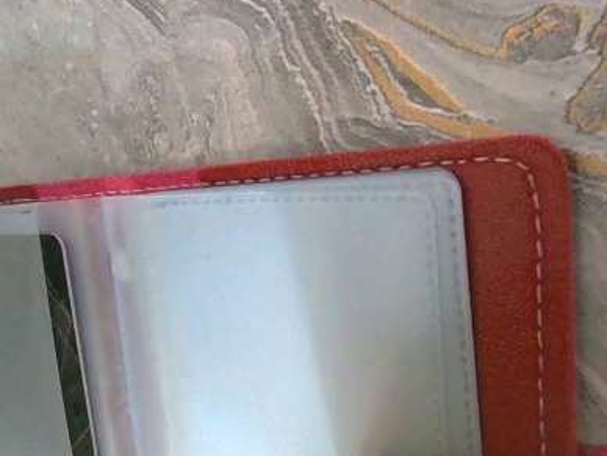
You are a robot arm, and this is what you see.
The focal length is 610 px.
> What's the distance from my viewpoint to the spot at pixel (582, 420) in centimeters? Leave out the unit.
7.7
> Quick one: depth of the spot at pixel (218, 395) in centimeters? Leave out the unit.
10.5
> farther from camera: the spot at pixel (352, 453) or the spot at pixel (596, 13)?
spot at pixel (352, 453)
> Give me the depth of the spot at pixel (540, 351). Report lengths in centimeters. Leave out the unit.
7.6
